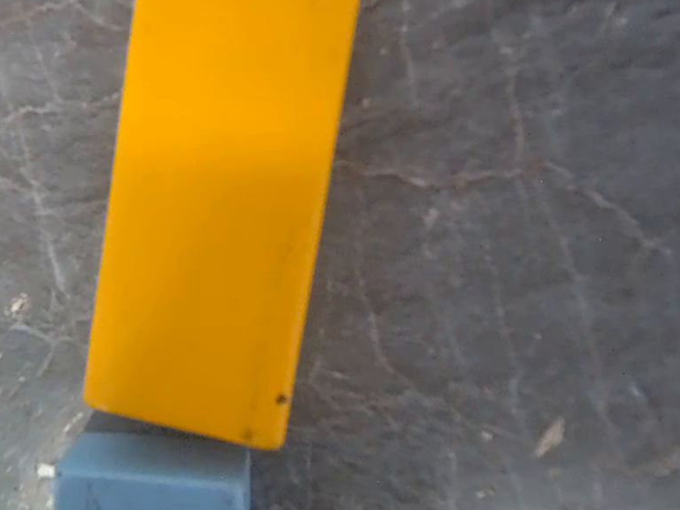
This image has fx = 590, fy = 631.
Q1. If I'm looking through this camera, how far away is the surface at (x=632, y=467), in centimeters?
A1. 10.3

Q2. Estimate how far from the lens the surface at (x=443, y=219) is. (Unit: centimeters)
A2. 9.7

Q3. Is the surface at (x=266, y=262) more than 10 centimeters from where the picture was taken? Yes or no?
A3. no

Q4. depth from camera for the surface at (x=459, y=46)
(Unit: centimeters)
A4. 9.5

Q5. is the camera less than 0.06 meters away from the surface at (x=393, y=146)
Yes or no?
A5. no

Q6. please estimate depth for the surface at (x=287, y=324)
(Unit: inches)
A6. 3.2

